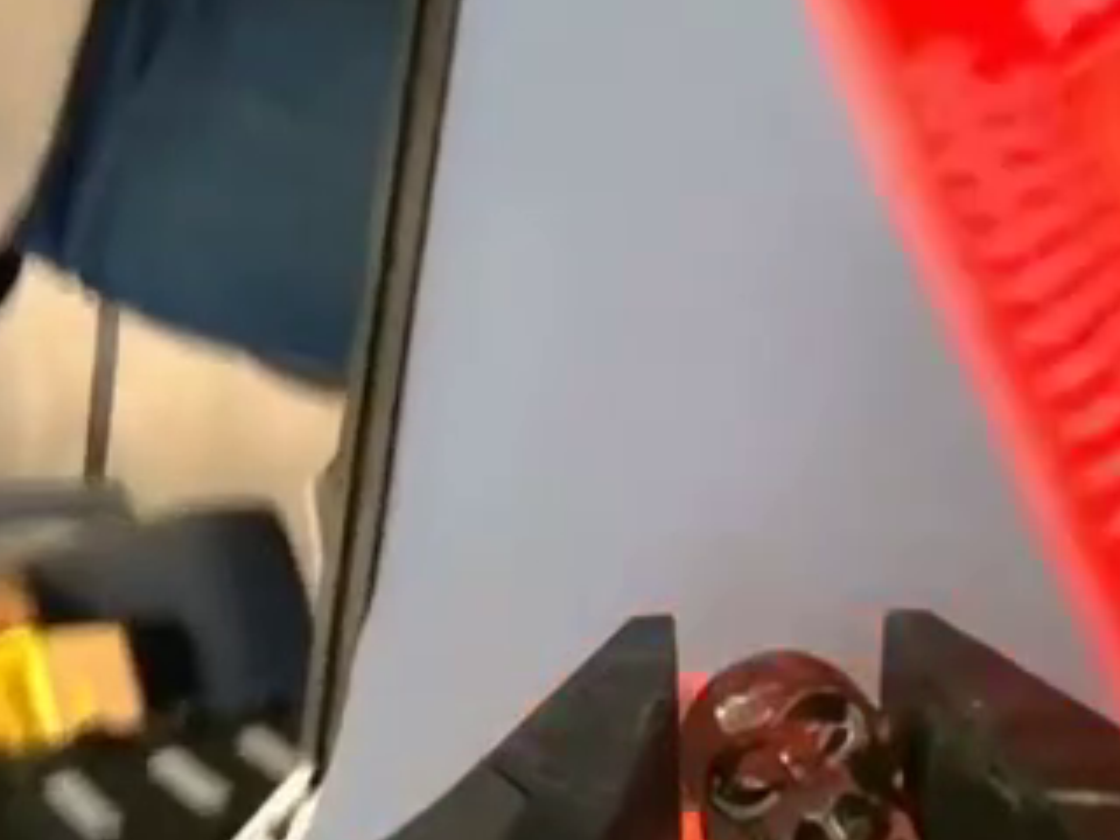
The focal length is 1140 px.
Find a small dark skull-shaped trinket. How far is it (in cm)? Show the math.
Location: (806, 789)
Endpoints: (702, 822), (902, 771)
Size in the image = √((902 − 702)² + (822 − 771)²) = 206 px
Actual size ≈ 1.7 cm
Distance = focal length × actual size ÷ size in the image = 1140 × 1.7 ÷ 206 = 9.4 cm
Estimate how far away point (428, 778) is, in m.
0.296
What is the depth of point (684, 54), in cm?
24.1
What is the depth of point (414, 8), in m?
0.284
